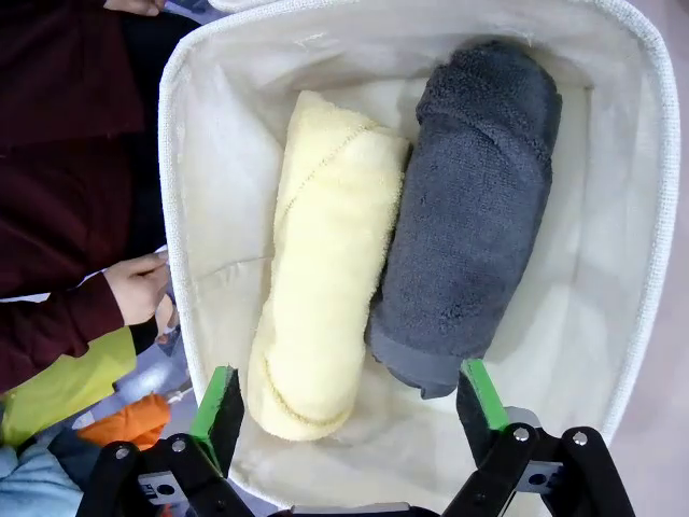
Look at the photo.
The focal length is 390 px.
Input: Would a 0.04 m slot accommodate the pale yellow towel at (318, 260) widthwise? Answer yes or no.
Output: no
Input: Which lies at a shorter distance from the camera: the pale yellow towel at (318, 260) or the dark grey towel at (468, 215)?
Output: the dark grey towel
